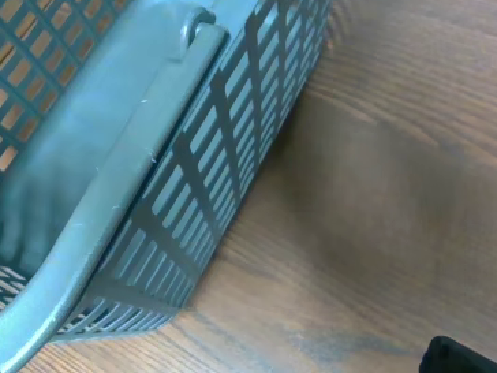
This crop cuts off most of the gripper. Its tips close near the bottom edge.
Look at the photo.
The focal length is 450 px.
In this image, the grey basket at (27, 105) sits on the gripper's left.
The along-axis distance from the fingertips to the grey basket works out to 370 mm.
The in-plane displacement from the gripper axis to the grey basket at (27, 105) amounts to 178 mm left and 34 mm down.
